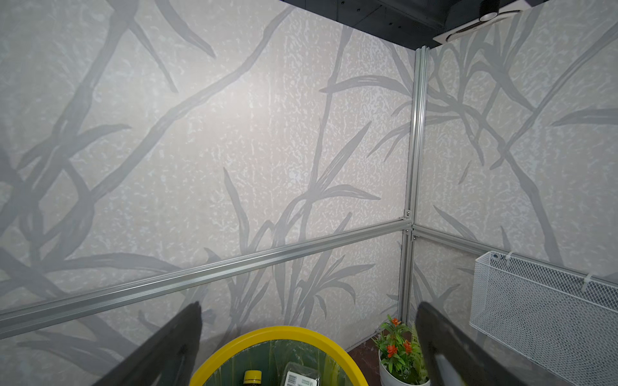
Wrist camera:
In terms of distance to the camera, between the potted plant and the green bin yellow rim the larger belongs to the potted plant.
